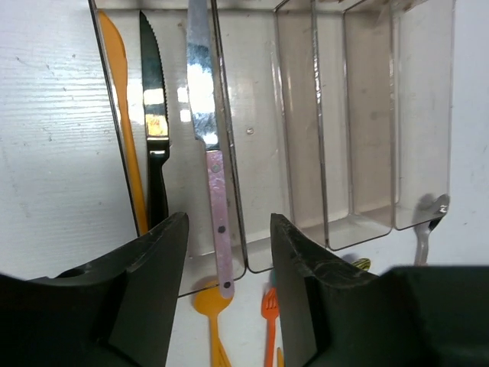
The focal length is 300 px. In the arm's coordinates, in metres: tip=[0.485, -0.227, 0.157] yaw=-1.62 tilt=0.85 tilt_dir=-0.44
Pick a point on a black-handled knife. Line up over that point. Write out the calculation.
Black-handled knife: at (153, 80)
Where the gripper would land: (175, 189)
Offset right in the image ≈ -0.018 m
Offset up in the image ≈ 0.093 m
Image right, in the arm's axes = (cos(yaw), sin(yaw)) = (cos(-1.62), sin(-1.62)) = (-0.049, -0.999)
Image up, in the arm's axes = (-sin(yaw), cos(yaw)) = (0.999, -0.049)
Move = offset right × image right + offset up × image up = -0.018 × (-0.049, -0.999) + 0.093 × (0.999, -0.049) = (0.094, 0.013) m
Target = tip + move = (0.485, -0.227) + (0.094, 0.013) = (0.579, -0.214) m
Length of the move = √(0.094² + 0.013²) = 0.095 m
Lined up already (within 0.02 m)? 0.095 ≥ 0.02, so no
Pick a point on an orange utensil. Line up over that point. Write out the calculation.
Orange utensil: at (269, 303)
Where the gripper would land: (175, 189)
Offset right in the image ≈ 0.099 m
Offset up in the image ≈ -0.131 m
Image right, in the arm's axes = (cos(yaw), sin(yaw)) = (cos(-1.62), sin(-1.62)) = (-0.049, -0.999)
Image up, in the arm's axes = (-sin(yaw), cos(yaw)) = (0.999, -0.049)
Move = offset right × image right + offset up × image up = 0.099 × (-0.049, -0.999) + (-0.131) × (0.999, -0.049) = (-0.136, -0.092) m
Target = tip + move = (0.485, -0.227) + (-0.136, -0.092) = (0.349, -0.319) m
Length of the move = √((-0.136)² + (-0.092)²) = 0.164 m
Lined up already (within 0.02 m)? 0.164 ≥ 0.02, so no
